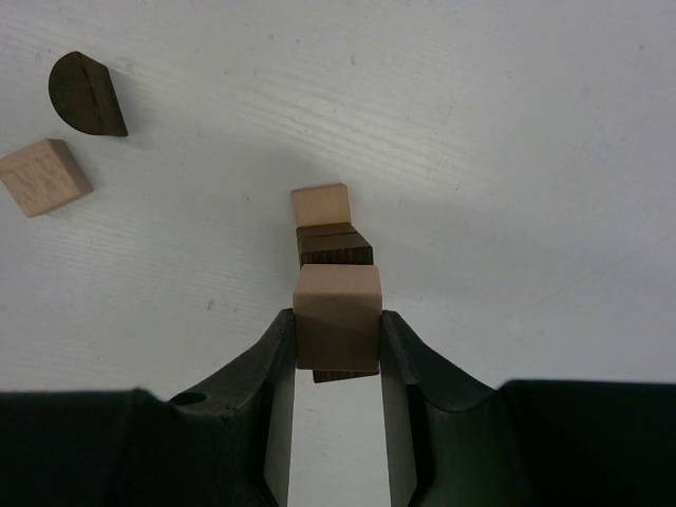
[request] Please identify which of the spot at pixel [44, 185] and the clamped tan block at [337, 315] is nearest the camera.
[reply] The clamped tan block at [337, 315].
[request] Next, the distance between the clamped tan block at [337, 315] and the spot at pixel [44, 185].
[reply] About 0.164 m.
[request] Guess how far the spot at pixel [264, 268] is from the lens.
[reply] About 0.238 m.
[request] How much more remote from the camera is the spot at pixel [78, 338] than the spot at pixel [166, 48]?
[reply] About 0.031 m.
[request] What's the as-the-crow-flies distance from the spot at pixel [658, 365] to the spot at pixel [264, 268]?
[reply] About 0.286 m.
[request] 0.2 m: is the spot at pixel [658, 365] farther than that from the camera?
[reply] Yep.
